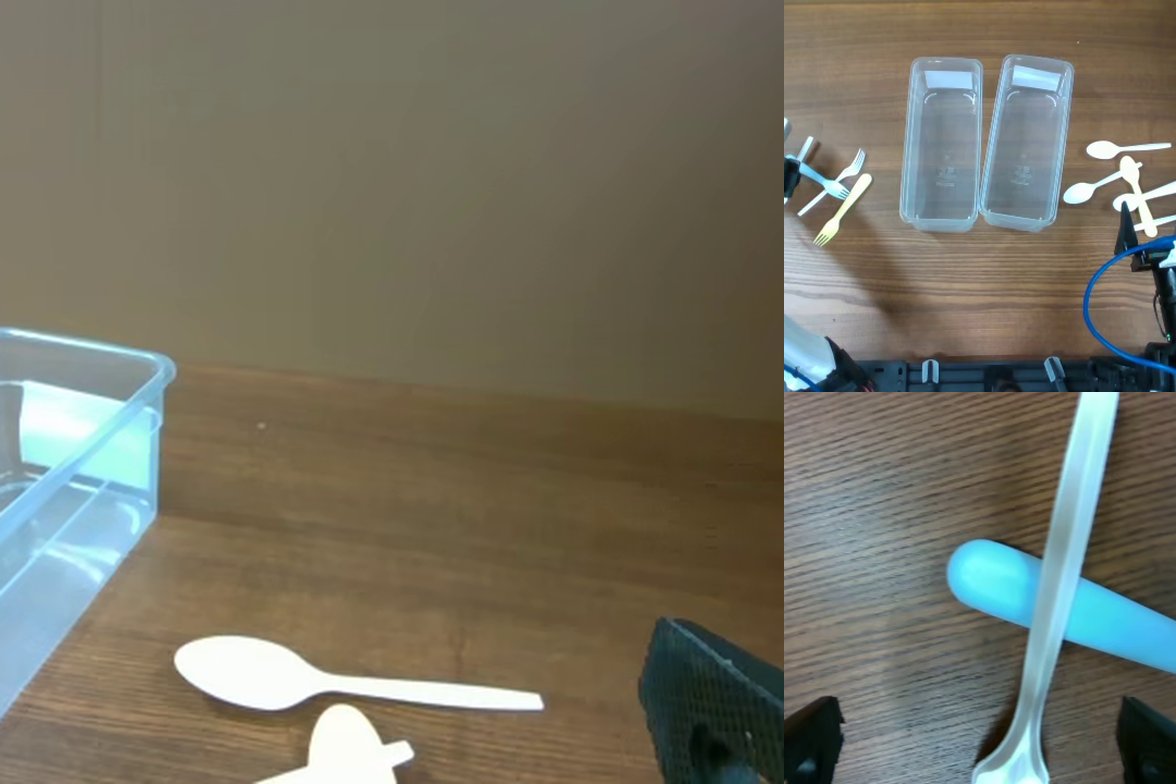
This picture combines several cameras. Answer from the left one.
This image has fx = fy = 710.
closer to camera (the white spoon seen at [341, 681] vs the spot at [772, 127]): the white spoon seen at [341, 681]
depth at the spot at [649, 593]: 42cm
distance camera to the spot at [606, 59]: 53cm
